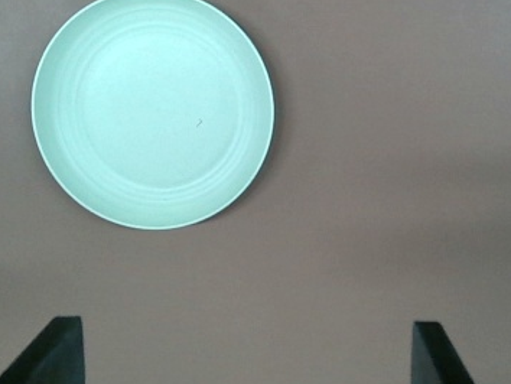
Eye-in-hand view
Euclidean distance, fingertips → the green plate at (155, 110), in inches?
15.9
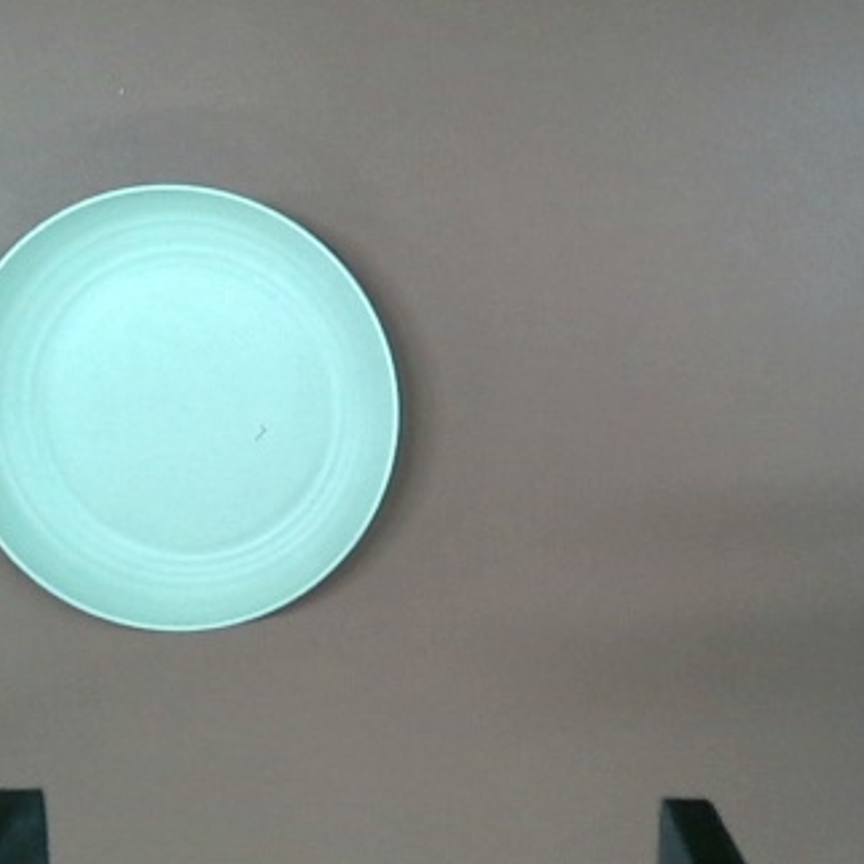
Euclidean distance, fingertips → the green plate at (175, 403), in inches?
16.0
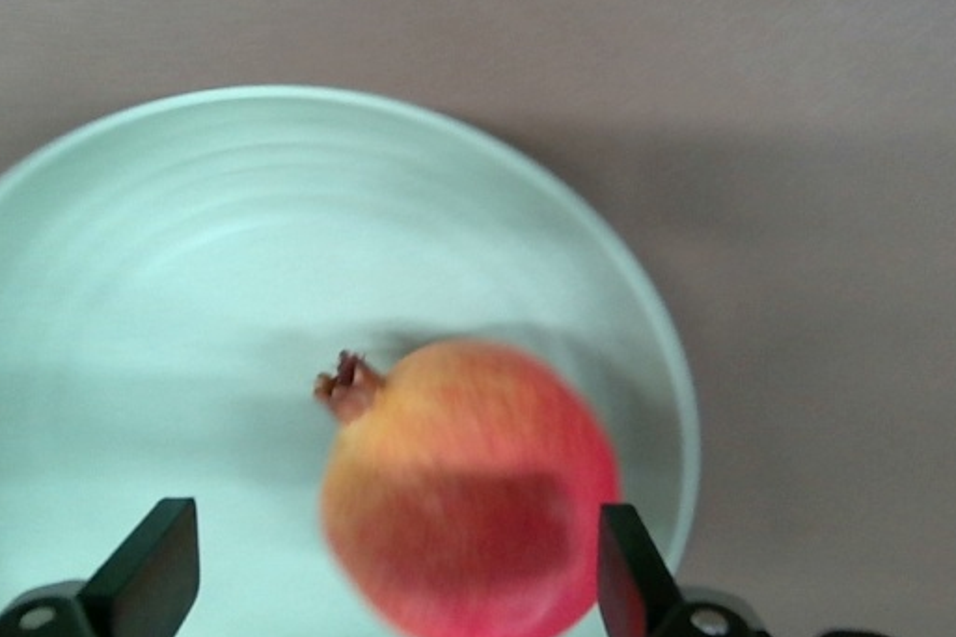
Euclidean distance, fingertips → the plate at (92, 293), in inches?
4.4
